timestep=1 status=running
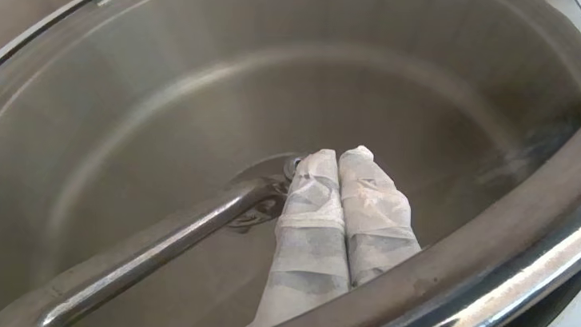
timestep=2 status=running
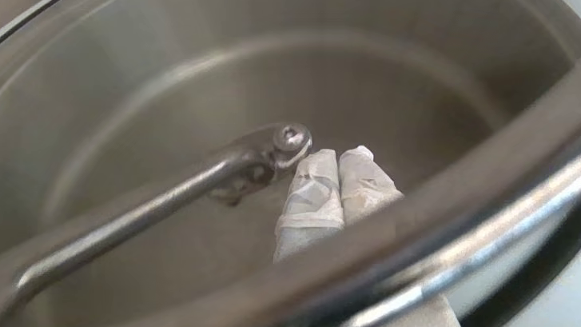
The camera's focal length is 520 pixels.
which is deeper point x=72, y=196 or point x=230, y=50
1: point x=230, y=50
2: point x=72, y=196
1

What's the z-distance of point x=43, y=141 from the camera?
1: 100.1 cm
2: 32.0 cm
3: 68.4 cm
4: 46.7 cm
2

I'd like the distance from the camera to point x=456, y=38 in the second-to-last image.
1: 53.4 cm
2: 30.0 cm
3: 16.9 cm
2

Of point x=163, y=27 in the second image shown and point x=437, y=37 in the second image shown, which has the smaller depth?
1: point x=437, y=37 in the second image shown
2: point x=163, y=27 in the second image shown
1

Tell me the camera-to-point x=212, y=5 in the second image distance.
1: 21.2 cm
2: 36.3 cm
2

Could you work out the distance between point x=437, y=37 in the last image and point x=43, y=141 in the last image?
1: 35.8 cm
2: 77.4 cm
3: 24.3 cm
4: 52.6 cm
3

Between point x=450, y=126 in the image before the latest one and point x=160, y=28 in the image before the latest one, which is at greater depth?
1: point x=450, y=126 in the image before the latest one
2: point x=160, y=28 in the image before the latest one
2

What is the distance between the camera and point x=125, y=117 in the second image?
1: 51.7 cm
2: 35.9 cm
2

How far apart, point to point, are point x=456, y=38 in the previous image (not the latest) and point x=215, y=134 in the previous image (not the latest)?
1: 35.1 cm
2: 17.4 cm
2

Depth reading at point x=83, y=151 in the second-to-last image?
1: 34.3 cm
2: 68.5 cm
1

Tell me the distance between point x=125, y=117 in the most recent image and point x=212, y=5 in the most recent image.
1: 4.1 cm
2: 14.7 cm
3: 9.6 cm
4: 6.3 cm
3

